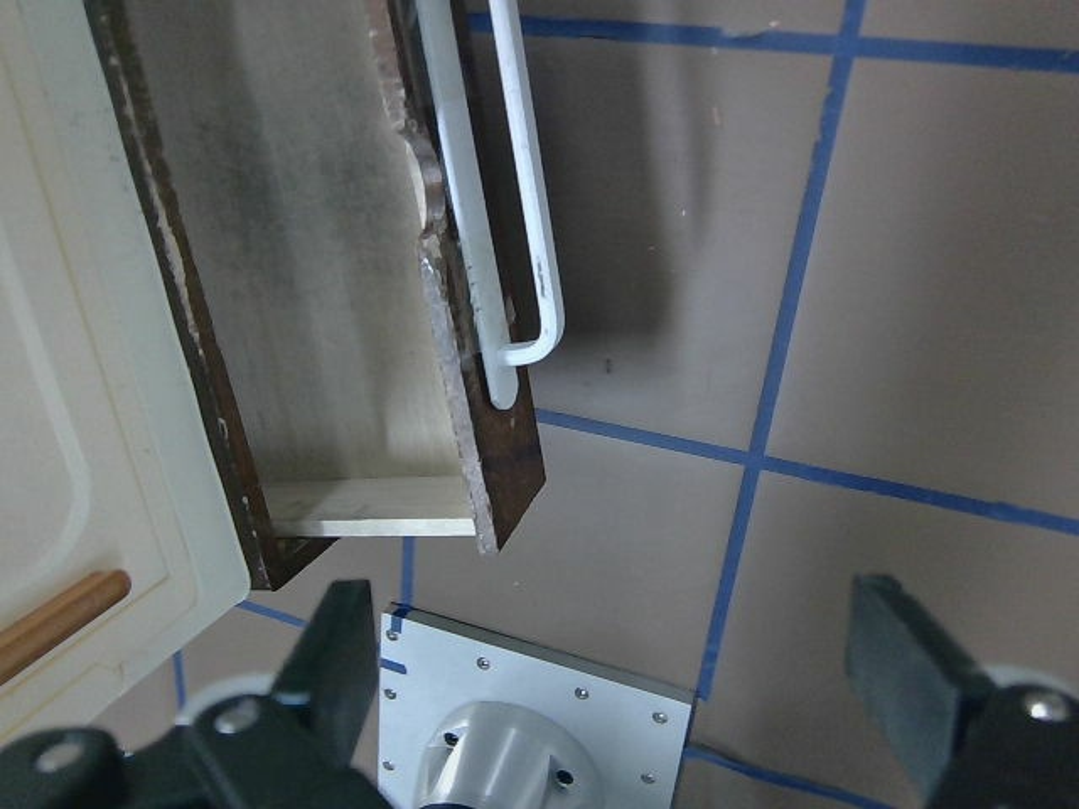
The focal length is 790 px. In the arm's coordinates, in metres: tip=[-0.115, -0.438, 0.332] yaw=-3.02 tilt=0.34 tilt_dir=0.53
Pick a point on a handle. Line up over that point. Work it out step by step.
Handle: at (503, 354)
Going straight down, the gripper lands at: (763, 283)
Error right in the picture ~ -0.093 m
Error up in the picture ~ -0.003 m
Picture right, in the arm's axes = (cos(yaw), sin(yaw)) = (cos(-3.02), sin(-3.02)) = (-0.993, -0.121)
Picture up, in the arm's axes = (-sin(yaw), cos(yaw)) = (0.121, -0.993)
Move = error right * picture right + error up * picture up = -0.093 * (-0.993, -0.121) + (-0.003) * (0.121, -0.993) = (0.092, 0.014) m
New position = tip + move = (-0.115, -0.438) + (0.092, 0.014) = (-0.023, -0.424) m
Length of the move = sqrt(0.092**2 + 0.014**2) = 0.093 m
Lined up already (within 0.02 m)? 0.093 >= 0.02, so no
